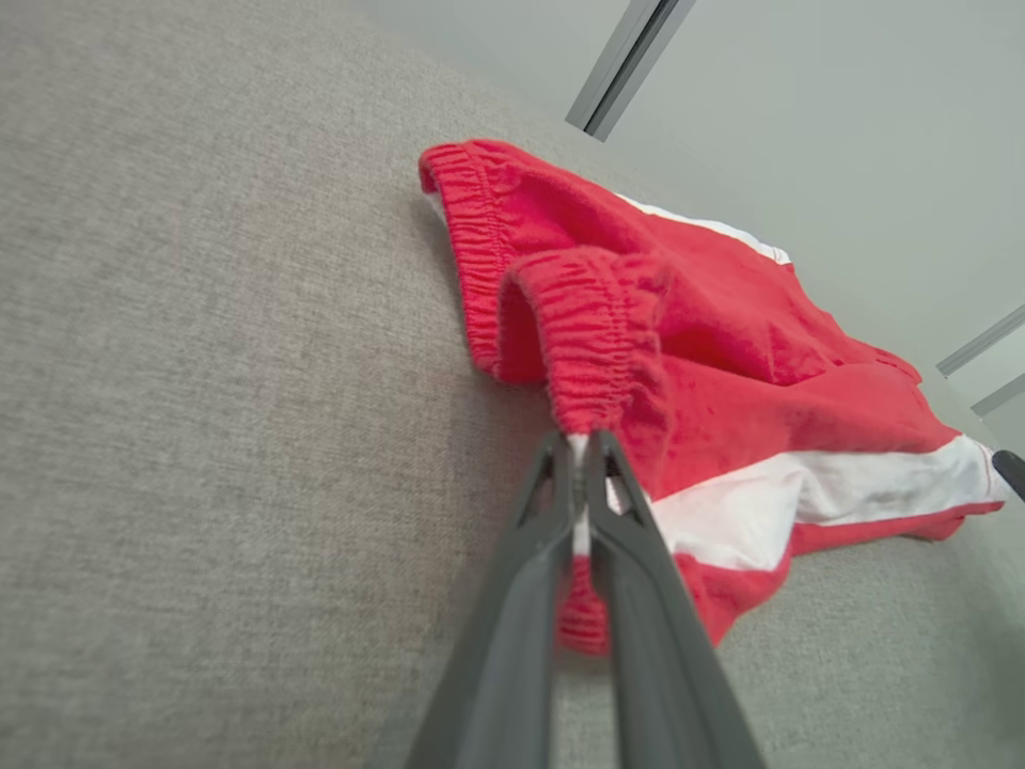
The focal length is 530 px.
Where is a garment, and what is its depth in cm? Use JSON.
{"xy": [635, 305], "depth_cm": 12.0}
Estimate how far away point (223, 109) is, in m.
0.16
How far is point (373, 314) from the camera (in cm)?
14.7
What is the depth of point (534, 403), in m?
0.16
